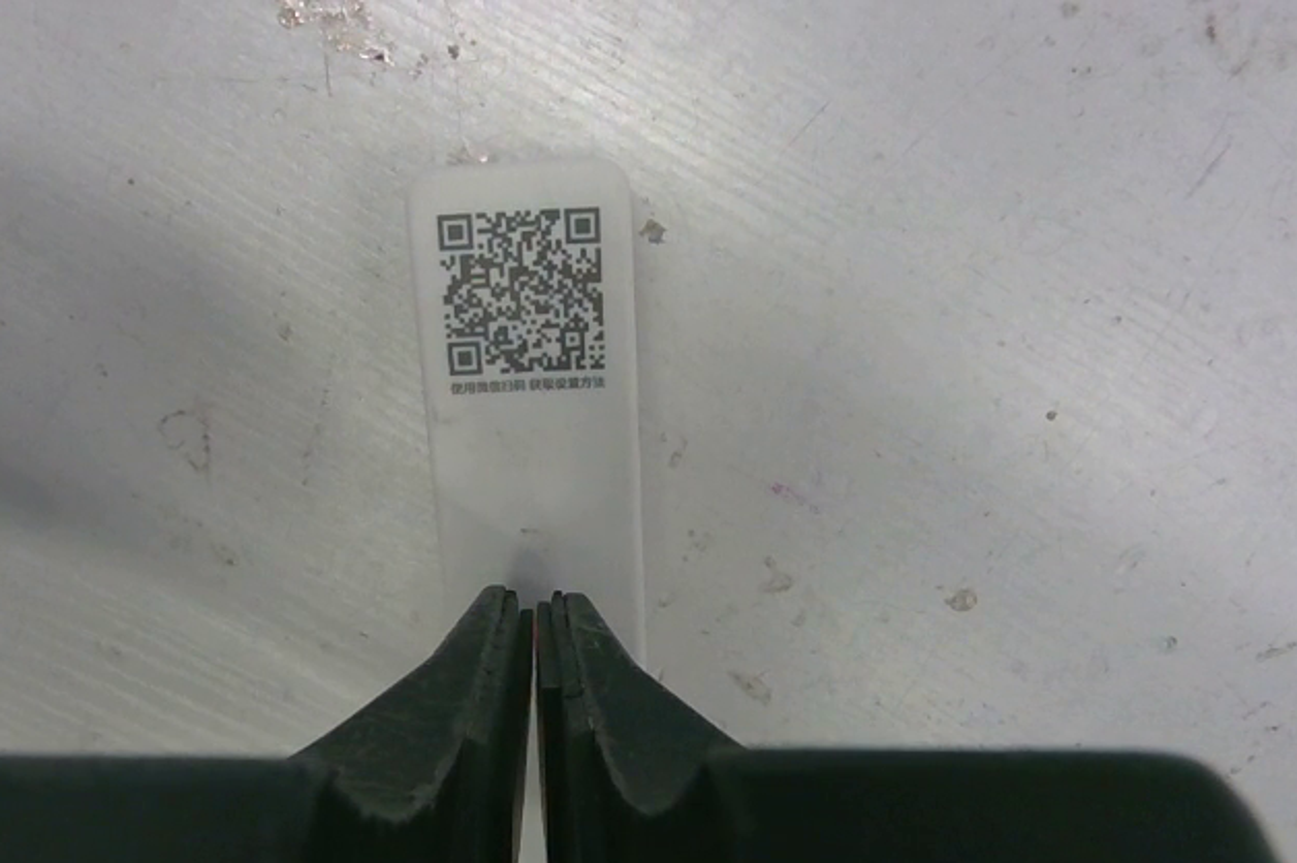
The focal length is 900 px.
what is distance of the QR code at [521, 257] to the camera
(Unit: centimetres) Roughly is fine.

14 cm

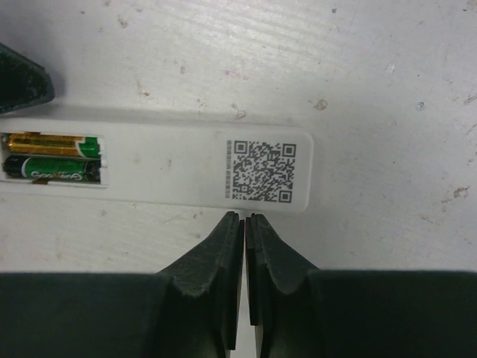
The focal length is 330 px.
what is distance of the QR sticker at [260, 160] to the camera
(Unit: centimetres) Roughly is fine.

13 cm

